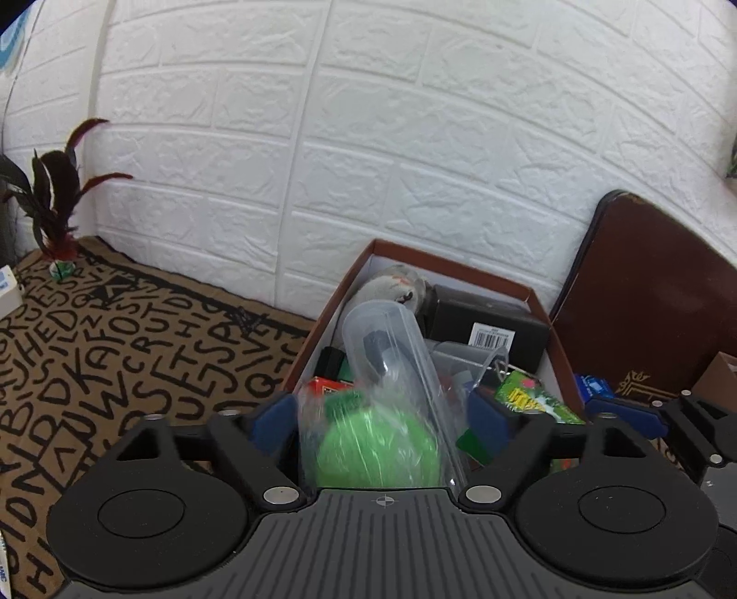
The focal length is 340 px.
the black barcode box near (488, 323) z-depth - 26.9 cm.
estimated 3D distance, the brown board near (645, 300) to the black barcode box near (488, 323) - 24.4 cm.
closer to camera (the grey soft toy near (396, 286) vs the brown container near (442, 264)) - The grey soft toy.
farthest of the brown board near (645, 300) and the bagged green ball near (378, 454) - The brown board.
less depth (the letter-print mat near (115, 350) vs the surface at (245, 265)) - The letter-print mat near (115, 350).
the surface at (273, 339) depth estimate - 34.5 cm.
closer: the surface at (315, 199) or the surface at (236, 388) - The surface at (236, 388).
